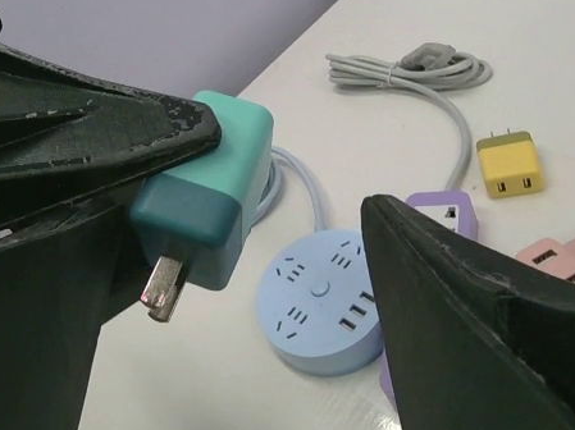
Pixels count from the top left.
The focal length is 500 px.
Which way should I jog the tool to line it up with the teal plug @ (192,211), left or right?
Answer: Left
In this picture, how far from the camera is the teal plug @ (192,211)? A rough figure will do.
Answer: 126 millimeters
